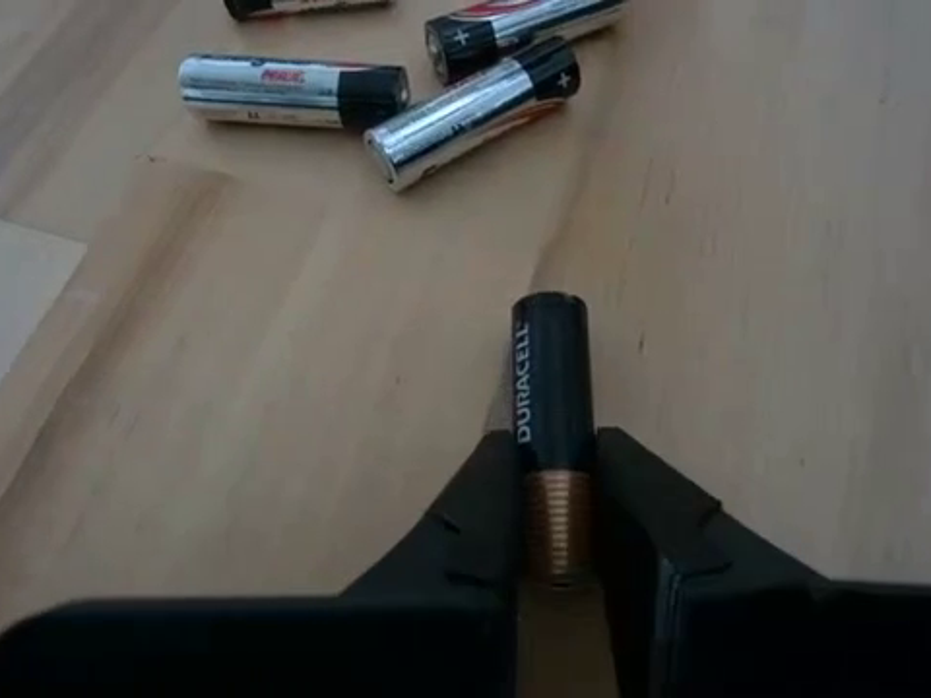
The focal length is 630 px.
What's the depth of the black-and-copper battery at 549,351 in this frame? (in centimetres)
Answer: The black-and-copper battery at 549,351 sits about 10.7 cm away.
What's the depth of the black-and-silver Energizer battery at 507,95 in this frame? (in centimetres)
Answer: The black-and-silver Energizer battery at 507,95 sits about 13.7 cm away.
gripper aperture needed for the black-and-copper battery at 549,351? (in centimetres)
Answer: Close to 1.2 cm.
How long is the black-and-copper battery at 549,351, measured along its longest visible side? (in centimetres)
Answer: Probably 4.9 cm.
